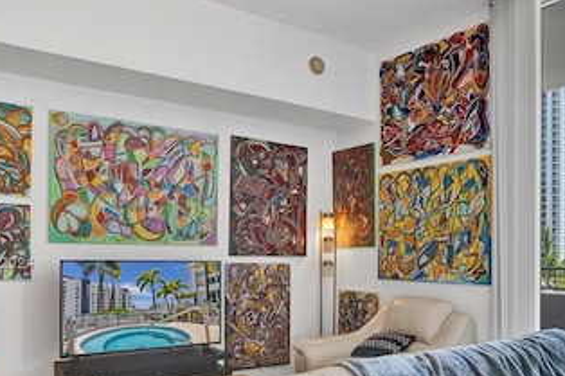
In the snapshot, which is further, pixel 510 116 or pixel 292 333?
pixel 292 333

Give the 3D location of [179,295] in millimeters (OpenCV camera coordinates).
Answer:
(-779, 848, 4435)

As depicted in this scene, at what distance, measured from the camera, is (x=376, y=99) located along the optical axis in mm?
5094

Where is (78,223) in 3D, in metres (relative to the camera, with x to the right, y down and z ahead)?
(-1.44, 0.29, 4.34)

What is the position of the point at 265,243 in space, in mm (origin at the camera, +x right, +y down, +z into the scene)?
(-136, 513, 5104)

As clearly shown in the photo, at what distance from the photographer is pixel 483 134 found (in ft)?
13.2

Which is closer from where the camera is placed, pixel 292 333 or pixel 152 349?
pixel 152 349

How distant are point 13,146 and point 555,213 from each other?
12.4 feet

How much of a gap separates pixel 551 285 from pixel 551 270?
5.4 inches

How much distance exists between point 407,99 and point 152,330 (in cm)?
275

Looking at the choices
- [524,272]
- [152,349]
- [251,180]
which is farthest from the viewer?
[251,180]

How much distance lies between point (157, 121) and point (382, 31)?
76.9 inches

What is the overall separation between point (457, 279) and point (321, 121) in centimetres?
198

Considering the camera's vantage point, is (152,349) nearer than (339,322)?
Yes

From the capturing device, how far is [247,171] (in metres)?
5.08

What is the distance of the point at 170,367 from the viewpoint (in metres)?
4.15

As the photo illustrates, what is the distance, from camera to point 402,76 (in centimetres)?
483

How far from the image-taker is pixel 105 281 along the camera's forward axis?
13.6 feet

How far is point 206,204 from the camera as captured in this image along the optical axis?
4.83m

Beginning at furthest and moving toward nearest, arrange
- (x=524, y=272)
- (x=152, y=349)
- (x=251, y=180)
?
1. (x=251, y=180)
2. (x=152, y=349)
3. (x=524, y=272)

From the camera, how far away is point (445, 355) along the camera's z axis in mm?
1767

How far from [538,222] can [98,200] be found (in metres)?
3.18

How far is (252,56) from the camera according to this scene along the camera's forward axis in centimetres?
457
